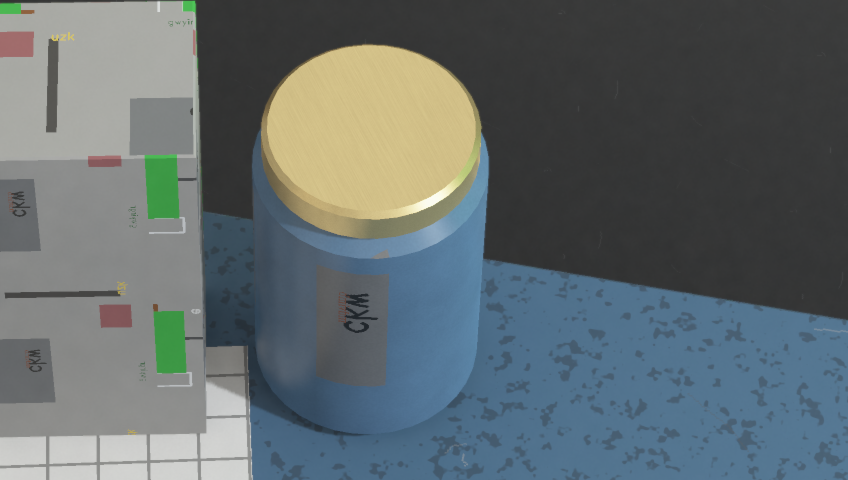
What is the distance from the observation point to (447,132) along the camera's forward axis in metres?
1.26

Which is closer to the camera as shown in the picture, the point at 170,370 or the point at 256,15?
the point at 170,370

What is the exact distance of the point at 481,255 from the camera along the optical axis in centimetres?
130.6

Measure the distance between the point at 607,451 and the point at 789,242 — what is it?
43.3 cm

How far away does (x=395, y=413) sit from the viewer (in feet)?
4.37

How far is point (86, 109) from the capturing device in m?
1.22

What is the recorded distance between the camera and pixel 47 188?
3.999ft

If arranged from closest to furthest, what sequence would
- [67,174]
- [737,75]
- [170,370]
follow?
[67,174] < [170,370] < [737,75]

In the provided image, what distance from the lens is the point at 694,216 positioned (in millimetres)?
1757

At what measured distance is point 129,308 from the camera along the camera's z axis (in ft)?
4.19

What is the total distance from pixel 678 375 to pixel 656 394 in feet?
0.04

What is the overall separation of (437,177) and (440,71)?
1.78 inches

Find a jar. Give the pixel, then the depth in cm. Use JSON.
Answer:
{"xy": [368, 238], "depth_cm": 124.8}

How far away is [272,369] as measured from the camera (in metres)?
1.34

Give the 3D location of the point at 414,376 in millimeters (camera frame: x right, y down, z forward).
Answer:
(-3, 48, 1316)

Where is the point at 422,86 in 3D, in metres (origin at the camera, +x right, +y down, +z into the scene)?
(-0.001, -0.052, 1.270)

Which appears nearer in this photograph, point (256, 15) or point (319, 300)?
point (319, 300)

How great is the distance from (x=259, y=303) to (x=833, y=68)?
1.374 feet
